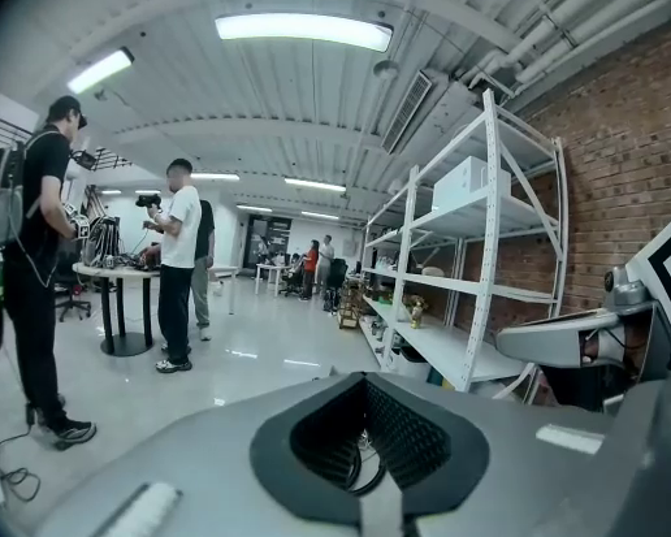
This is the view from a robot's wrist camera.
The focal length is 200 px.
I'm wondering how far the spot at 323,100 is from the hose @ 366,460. 3.29 m
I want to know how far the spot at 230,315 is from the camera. 2.94 m
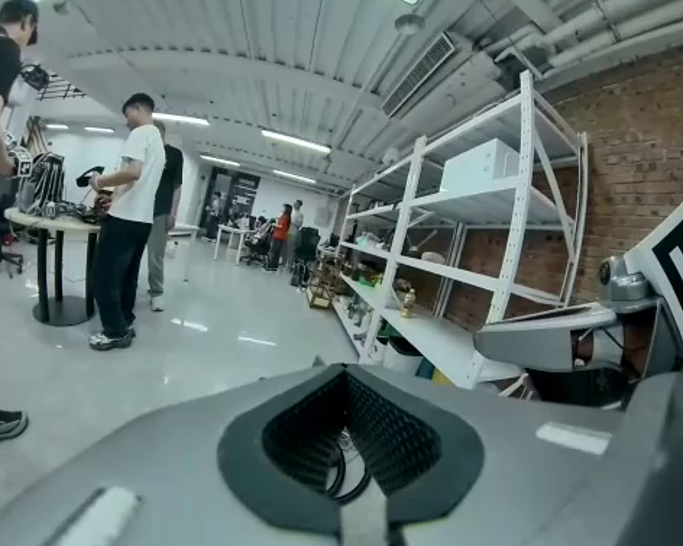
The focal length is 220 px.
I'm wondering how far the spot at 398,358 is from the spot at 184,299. 2.28 m
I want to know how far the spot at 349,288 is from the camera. 3.32 m
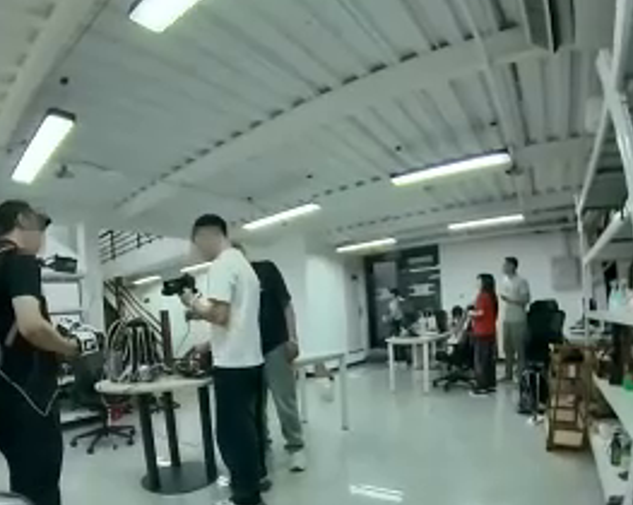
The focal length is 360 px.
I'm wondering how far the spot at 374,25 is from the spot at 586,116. 2.54 m
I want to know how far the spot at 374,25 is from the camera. 2.34 m
